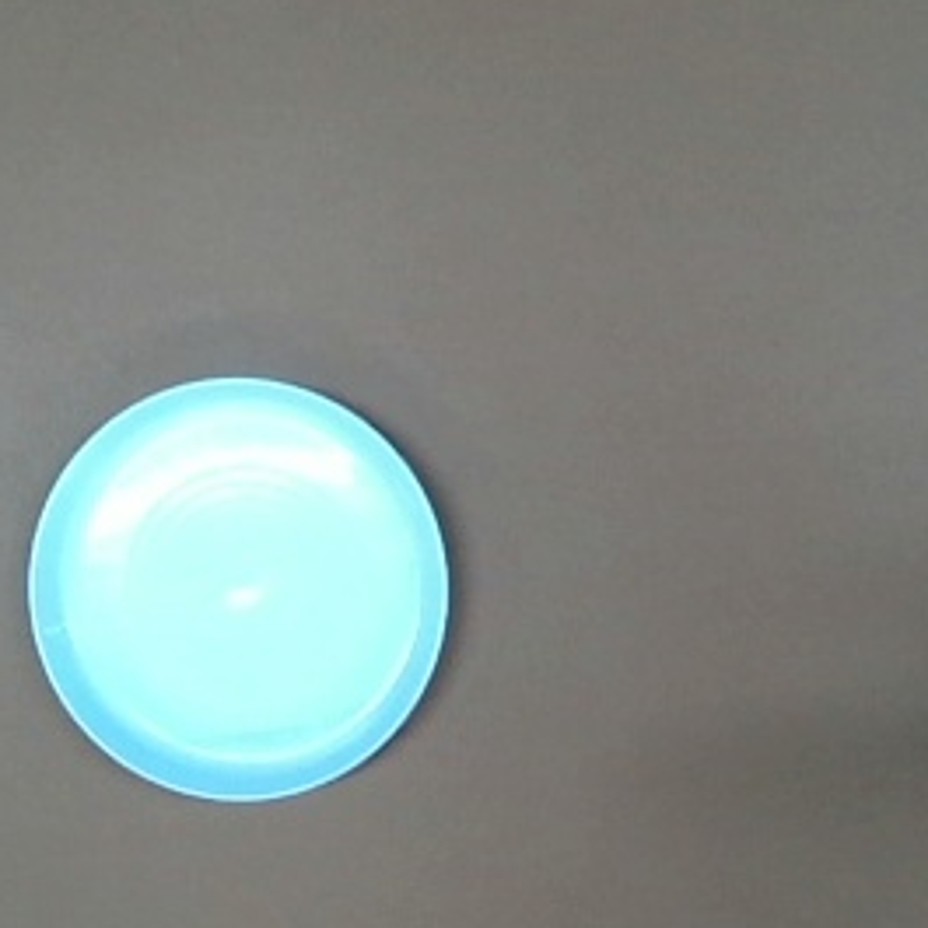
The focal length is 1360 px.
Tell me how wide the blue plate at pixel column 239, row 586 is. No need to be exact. 187 mm
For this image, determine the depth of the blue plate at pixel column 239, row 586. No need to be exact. 605 mm
